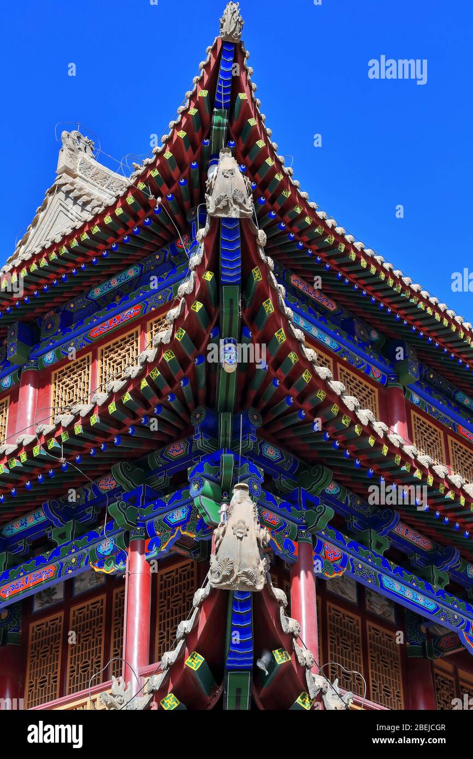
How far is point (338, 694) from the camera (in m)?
11.766
